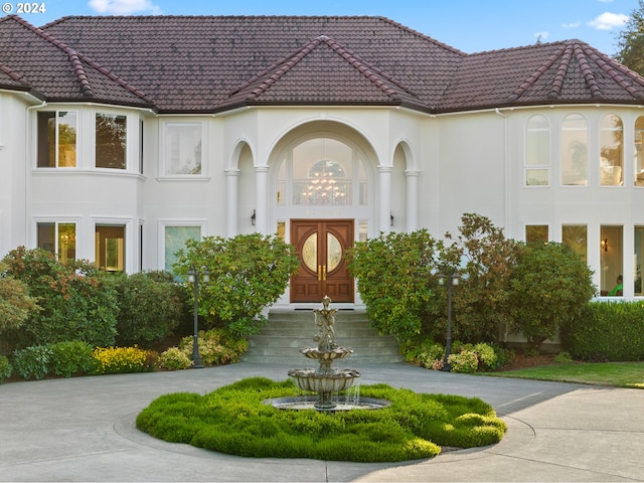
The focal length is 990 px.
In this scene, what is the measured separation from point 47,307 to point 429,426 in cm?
1096

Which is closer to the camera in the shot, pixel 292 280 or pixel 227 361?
pixel 227 361

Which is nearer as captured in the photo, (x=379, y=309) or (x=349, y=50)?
(x=379, y=309)

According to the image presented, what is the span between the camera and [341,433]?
13422 mm

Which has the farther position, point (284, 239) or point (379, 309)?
point (284, 239)

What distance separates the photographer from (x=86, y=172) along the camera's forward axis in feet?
86.6

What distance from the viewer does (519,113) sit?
26.7 metres

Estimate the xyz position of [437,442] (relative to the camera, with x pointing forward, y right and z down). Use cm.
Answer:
(1367, 159, 276)

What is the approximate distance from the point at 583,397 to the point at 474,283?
591 cm

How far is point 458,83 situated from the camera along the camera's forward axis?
29.0 metres

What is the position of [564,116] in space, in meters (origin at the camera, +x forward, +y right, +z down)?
(26.22, 6.39, -3.31)

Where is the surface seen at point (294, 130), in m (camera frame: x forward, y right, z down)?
(28.45, -0.79, -3.19)

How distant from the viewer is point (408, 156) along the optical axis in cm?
2814

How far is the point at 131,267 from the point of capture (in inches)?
1060

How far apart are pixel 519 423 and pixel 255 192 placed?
570 inches

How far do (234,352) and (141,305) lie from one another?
8.25 feet

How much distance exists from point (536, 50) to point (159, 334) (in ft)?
44.1

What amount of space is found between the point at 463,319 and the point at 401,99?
264 inches

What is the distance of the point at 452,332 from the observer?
2384 cm

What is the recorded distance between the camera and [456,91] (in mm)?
28609

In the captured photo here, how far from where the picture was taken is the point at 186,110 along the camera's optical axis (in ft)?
91.9
